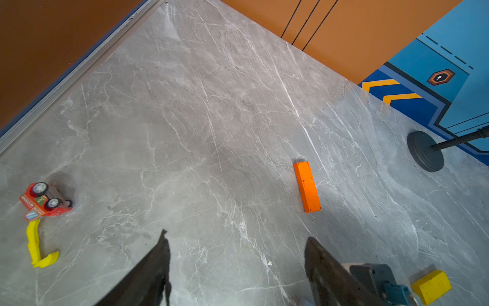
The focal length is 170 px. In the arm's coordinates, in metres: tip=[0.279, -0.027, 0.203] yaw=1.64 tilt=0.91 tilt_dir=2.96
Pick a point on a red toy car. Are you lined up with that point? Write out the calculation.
Red toy car: at (43, 200)
Where the gripper would land if it went straight down: (200, 235)
Error right in the image ≈ -0.189 m
Error up in the image ≈ 0.037 m
Image right, in the arm's axes = (cos(yaw), sin(yaw)) = (cos(1.64), sin(1.64)) = (-0.069, 0.998)
Image up, in the arm's axes = (-sin(yaw), cos(yaw)) = (-0.998, -0.069)
Move = error right * image right + error up * image up = -0.189 * (-0.069, 0.998) + 0.037 * (-0.998, -0.069) = (-0.024, -0.191) m
Target = tip + move = (0.279, -0.027) + (-0.024, -0.191) = (0.255, -0.218) m
Length of the move = sqrt((-0.024)^2 + (-0.191)^2) = 0.193 m
Lined up (within 0.02 m)? 0.193 >= 0.02, so no
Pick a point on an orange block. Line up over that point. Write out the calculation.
Orange block: at (309, 195)
Where the gripper would land if it went straight down: (200, 235)
Error right in the image ≈ 0.195 m
Error up in the image ≈ 0.062 m
Image right, in the arm's axes = (cos(yaw), sin(yaw)) = (cos(1.64), sin(1.64)) = (-0.069, 0.998)
Image up, in the arm's axes = (-sin(yaw), cos(yaw)) = (-0.998, -0.069)
Move = error right * image right + error up * image up = 0.195 * (-0.069, 0.998) + 0.062 * (-0.998, -0.069) = (-0.075, 0.190) m
Target = tip + move = (0.279, -0.027) + (-0.075, 0.190) = (0.204, 0.163) m
Length of the move = sqrt((-0.075)^2 + 0.190^2) = 0.204 m
Lined up to begin with (within 0.02 m)? 0.204 >= 0.02, so no
